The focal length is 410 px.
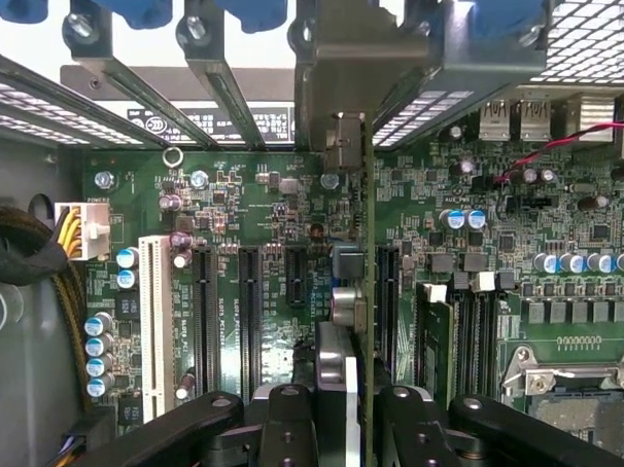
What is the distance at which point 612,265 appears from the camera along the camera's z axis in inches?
7.28

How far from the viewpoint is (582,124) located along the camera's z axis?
15.9 cm

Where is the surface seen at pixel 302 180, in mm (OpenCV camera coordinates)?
(-4, -24, 183)

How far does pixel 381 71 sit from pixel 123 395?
0.583ft

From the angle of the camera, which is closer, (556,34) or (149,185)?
(556,34)

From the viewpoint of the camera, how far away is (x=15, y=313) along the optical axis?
137mm

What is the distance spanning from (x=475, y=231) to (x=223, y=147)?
4.77 inches

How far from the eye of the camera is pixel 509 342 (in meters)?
0.191

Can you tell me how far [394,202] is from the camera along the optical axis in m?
0.185

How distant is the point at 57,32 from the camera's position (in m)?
0.072

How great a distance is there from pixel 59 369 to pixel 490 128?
21.0cm

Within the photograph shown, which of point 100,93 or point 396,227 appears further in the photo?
point 396,227

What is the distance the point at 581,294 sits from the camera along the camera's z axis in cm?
19.0

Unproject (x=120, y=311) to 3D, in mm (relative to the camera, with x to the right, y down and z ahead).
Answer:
(-84, 34, 178)

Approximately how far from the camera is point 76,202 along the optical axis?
0.600 feet

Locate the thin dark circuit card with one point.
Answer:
(368, 291)

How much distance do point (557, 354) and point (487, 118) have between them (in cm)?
11.7

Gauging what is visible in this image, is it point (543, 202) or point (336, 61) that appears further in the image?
point (543, 202)
